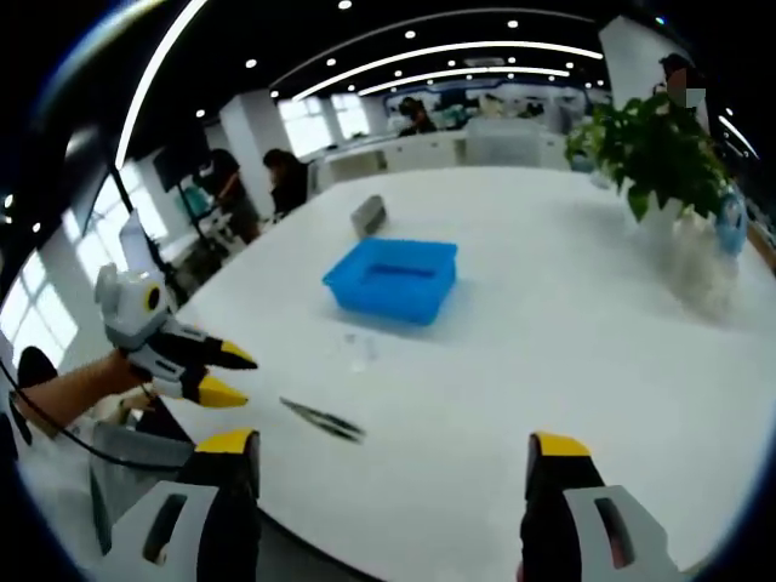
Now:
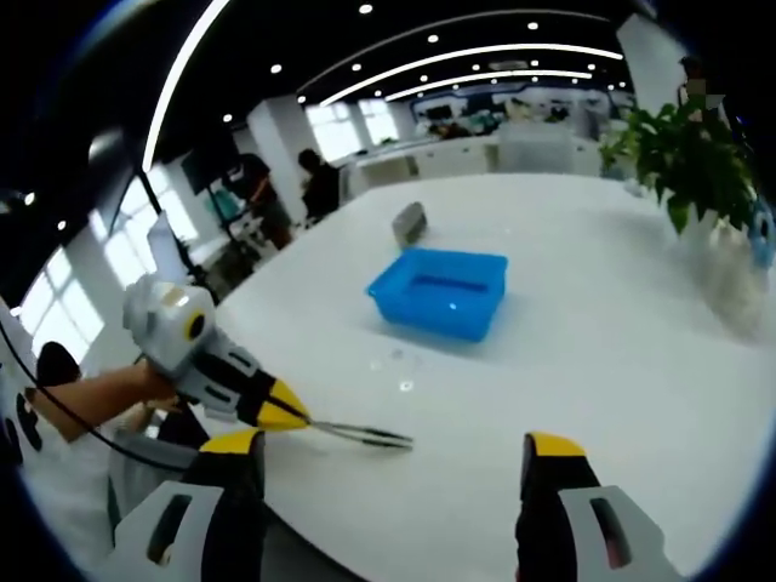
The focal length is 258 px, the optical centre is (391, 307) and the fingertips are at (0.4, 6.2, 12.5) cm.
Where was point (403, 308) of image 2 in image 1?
[358, 296]
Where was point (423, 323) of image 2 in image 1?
[377, 309]
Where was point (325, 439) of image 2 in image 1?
[282, 421]
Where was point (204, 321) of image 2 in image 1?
[159, 295]
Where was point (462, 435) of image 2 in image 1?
[412, 416]
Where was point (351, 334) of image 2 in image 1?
[308, 321]
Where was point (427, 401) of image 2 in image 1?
[379, 383]
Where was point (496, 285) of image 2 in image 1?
[446, 271]
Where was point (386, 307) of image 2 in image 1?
[342, 295]
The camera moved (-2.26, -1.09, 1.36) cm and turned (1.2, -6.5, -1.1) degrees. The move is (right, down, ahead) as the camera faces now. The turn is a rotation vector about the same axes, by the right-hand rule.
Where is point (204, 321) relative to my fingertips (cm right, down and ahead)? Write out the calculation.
In image 1: (159, 295)
Lens distortion: too large to triangulate
Estimated depth ~ 18.0 cm
Right of the camera ~ -16.1 cm
Down from the camera ~ 1.2 cm
From the fingertips = (right, down, depth) - fingertips = (-16.1, 1.2, 18.0) - (0.4, 6.2, 12.5) = (-16.5, -5.0, 5.5) cm
Between the fingers? no
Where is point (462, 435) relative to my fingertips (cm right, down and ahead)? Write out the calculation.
In image 1: (412, 416)
Lens distortion: too large to triangulate
Estimated depth ~ 21.6 cm
Right of the camera ~ 6.8 cm
Down from the camera ~ 12.1 cm
From the fingertips = (right, down, depth) - fingertips = (6.8, 12.1, 21.6) - (0.4, 6.2, 12.5) = (6.4, 5.9, 9.1) cm
Between the fingers? no
